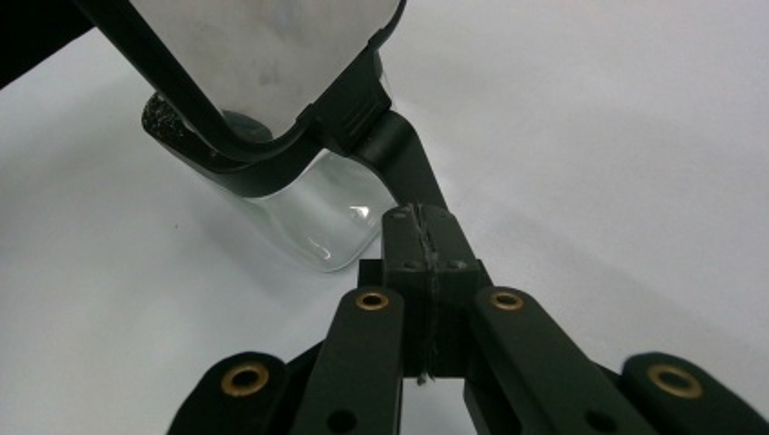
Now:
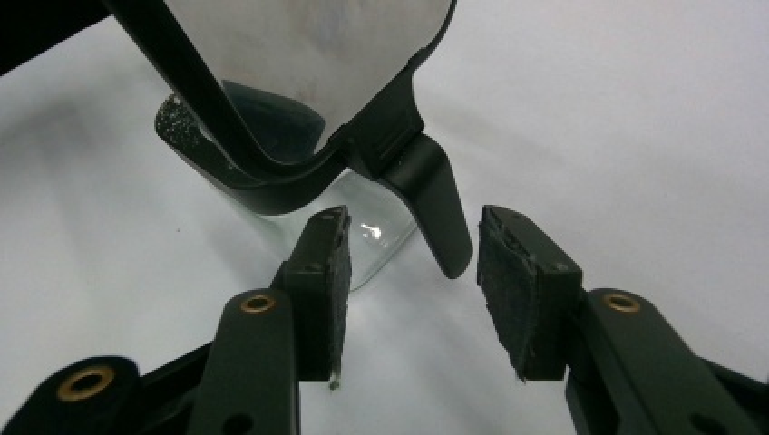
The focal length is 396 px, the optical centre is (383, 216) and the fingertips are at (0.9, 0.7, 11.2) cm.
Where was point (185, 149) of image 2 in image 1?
[172, 142]
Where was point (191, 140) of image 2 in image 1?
[176, 133]
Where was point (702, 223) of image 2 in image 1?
[671, 180]
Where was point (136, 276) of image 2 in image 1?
[141, 273]
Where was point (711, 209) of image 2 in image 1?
[680, 165]
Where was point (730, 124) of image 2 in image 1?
[696, 81]
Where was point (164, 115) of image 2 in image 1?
[149, 111]
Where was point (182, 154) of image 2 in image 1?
[169, 147]
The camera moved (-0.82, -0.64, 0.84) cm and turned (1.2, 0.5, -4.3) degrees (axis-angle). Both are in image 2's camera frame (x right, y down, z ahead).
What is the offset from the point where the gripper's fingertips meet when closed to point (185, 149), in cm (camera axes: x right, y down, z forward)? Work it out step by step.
In image 1: (172, 142)
Lens distortion: small
Without the rotation = (172, 142) rotated by (-1.2, -0.5, 4.3) degrees = (174, 134)
Parallax in y = 134 − 149 = -15 px
Pixels from centre = 134 − 216 = -82 px
Depth = (focal length × move down − pixels from centre × move ahead) / parallax = (396 × (-0.64) − (-82) × 0.84) / (-15) = (-253.44 − (-68.88)) / (-15) = -184.56 / (-15) = 12.3 cm
Right of the camera = (x − centre x) × depth / focal length = (185 − 383) × 12.3 / 396 = -6.2 cm
Down from the camera = (y − centre y) × depth / focal length = (149 − 216) × 12.3 / 396 = -2.1 cm
From the fingertips = (right, down, depth) − fingertips = (-6.2, -2.1, 12.3) − (0.9, 0.7, 11.2) = (-7.1, -2.8, 1.1) cm
Between the fingers? no
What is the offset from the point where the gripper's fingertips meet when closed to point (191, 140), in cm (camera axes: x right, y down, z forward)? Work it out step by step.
In image 1: (176, 133)
Lens distortion: small
Without the rotation = (176, 133) rotated by (-1.2, -0.5, 4.3) degrees = (179, 126)
Parallax in y = 126 − 140 = -14 px
Pixels from centre = 126 − 216 = -90 px
Depth = (focal length × move down − pixels from centre × move ahead) / parallax = (396 × (-0.64) − (-90) × 0.84) / (-14) = (-253.44 − (-75.6)) / (-14) = -177.84 / (-14) = 12.7 cm
Right of the camera = (x − centre x) × depth / focal length = (191 − 383) × 12.7 / 396 = -6.2 cm
Down from the camera = (y − centre y) × depth / focal length = (140 − 216) × 12.7 / 396 = -2.4 cm
From the fingertips = (right, down, depth) − fingertips = (-6.2, -2.4, 12.7) − (0.9, 0.7, 11.2) = (-7.1, -3.1, 1.5) cm
Between the fingers? no
